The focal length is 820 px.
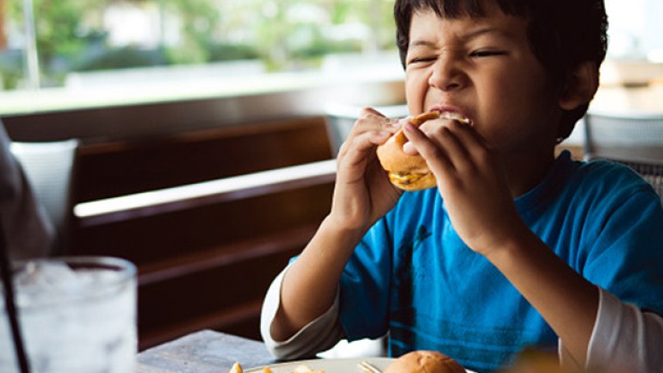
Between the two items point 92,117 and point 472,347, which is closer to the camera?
point 472,347

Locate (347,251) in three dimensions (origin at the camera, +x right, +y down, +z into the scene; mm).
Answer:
(25, 101, 1277)

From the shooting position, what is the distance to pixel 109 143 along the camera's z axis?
156 inches

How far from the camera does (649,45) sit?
6580 millimetres

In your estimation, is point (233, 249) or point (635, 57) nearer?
point (233, 249)

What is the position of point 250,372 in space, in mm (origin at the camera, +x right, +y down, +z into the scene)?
(-99, 227, 1008)

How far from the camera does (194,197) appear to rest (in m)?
4.16

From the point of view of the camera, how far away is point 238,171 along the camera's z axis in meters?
4.52

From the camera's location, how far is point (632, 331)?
103cm

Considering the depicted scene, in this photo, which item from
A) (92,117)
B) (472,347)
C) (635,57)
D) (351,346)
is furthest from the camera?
(635,57)

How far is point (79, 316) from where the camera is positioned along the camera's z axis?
62 cm

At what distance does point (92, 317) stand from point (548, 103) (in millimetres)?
903

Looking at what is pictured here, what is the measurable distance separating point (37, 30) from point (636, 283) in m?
3.56

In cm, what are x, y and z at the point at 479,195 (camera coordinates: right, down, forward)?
(19, 1, 104)

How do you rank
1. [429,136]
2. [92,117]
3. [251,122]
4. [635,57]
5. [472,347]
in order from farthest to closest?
1. [635,57]
2. [251,122]
3. [92,117]
4. [472,347]
5. [429,136]

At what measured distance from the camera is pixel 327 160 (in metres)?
5.13

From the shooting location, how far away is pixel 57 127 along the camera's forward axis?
3818 mm

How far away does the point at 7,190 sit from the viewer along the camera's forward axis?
298 cm

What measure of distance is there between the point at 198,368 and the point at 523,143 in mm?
598

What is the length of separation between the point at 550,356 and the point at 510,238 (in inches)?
20.4

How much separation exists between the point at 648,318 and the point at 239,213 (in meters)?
3.46

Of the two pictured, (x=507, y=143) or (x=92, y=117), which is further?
(x=92, y=117)

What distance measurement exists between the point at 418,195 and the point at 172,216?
276cm
